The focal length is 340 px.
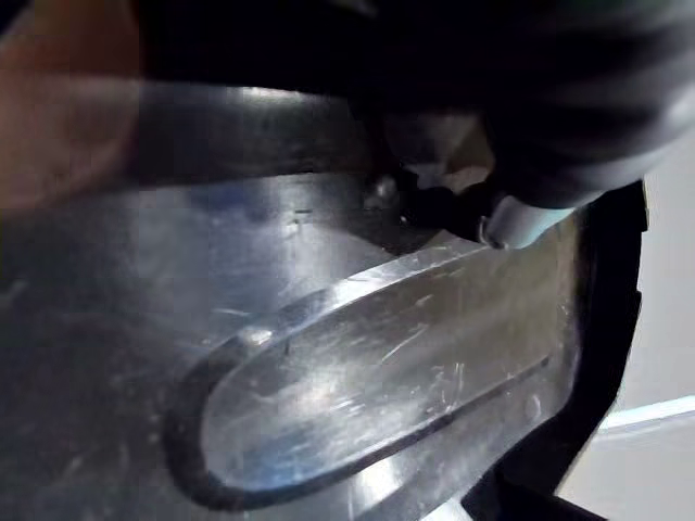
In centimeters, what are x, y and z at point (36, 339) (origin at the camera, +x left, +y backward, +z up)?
(5.9, -6.2, -1.1)

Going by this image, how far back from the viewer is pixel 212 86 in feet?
0.231

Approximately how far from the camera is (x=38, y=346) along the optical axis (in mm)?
63

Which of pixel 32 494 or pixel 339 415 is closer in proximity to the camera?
pixel 32 494

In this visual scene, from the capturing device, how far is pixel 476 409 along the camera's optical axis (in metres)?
0.137

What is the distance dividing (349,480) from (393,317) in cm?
5.0

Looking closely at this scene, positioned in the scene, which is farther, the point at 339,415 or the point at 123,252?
the point at 339,415

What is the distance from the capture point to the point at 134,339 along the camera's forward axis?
7.2 cm

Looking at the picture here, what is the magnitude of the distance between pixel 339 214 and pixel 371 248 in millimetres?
15

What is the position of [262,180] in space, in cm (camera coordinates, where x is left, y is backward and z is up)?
(2.2, -8.1, 2.4)

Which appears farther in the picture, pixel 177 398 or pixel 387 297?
pixel 387 297

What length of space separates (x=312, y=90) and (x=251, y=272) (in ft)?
0.150

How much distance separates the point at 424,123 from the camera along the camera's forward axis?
10.0 centimetres

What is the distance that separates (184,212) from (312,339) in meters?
0.045

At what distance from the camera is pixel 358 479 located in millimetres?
103

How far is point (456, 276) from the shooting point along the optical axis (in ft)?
0.401

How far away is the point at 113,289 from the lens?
0.225 feet

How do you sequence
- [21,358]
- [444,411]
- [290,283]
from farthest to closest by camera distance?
[444,411] > [290,283] > [21,358]

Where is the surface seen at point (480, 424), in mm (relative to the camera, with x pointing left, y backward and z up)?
(-50, -138, -59)

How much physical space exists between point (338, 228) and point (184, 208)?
38 mm

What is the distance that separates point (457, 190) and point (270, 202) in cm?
6.0

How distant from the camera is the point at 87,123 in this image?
0.205 feet

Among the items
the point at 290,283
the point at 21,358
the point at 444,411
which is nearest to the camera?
the point at 21,358
